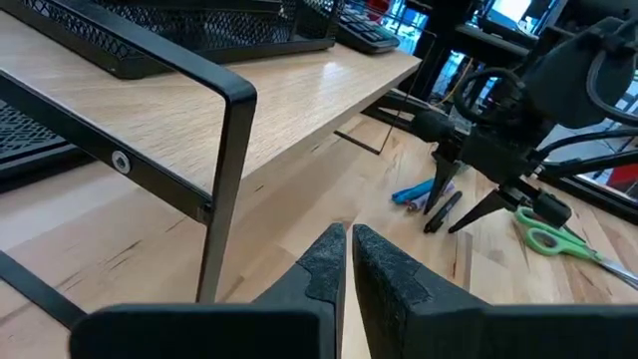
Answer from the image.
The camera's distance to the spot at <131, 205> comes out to 27 centimeters.
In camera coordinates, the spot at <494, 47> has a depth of 86 centimeters.
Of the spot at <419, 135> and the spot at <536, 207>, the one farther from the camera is the spot at <419, 135>.
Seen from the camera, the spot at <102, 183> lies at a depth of 28 centimeters.
